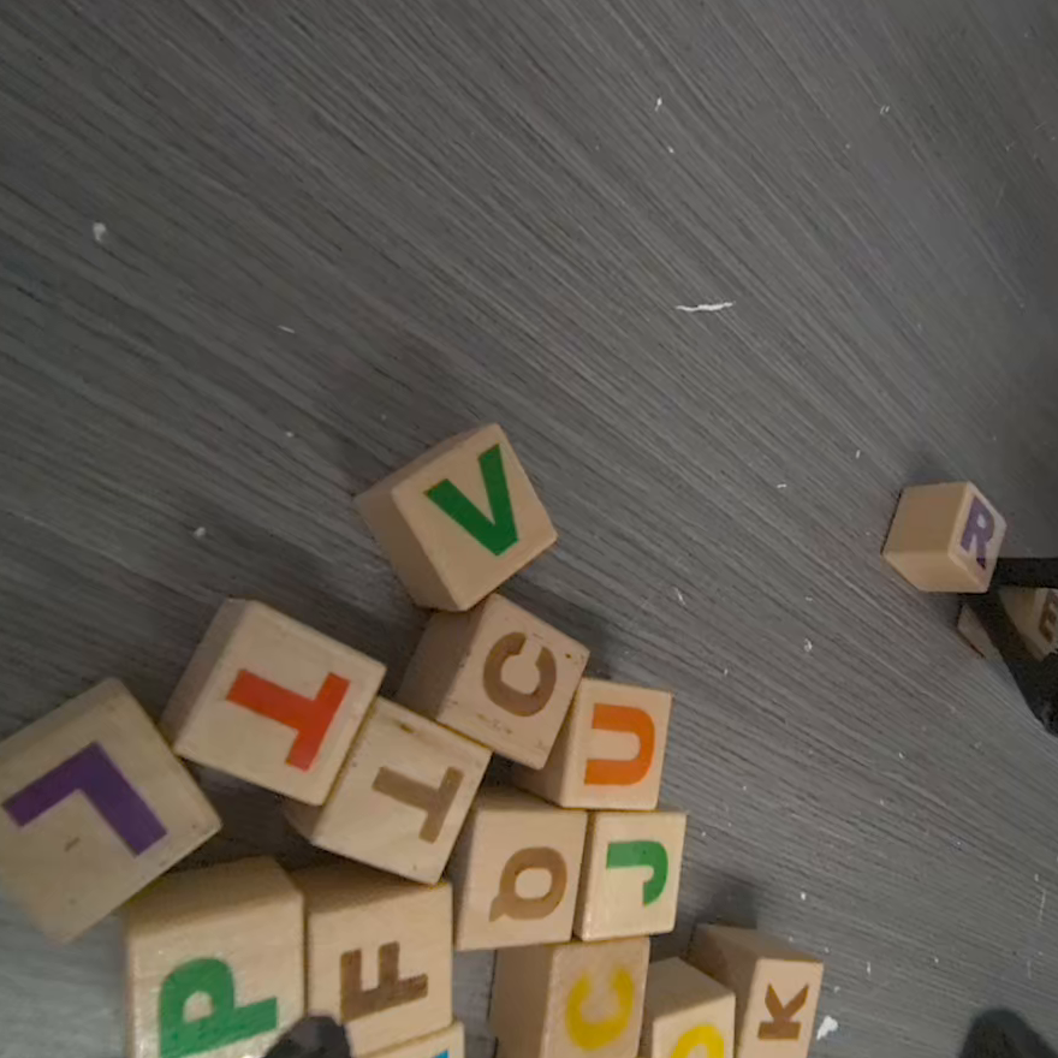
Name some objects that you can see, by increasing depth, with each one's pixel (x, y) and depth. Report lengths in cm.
- wooden letter block: [266, 699], 15.2 cm
- wooden letter block: [379, 950], 16.5 cm
- wooden letter block: [399, 802], 16.8 cm
- wooden letter block: [458, 521], 17.5 cm
- wooden letter block: [497, 675], 18.1 cm
- wooden letter block: [518, 859], 18.4 cm
- wooden letter block: [608, 752], 19.9 cm
- wooden letter block: [631, 875], 20.3 cm

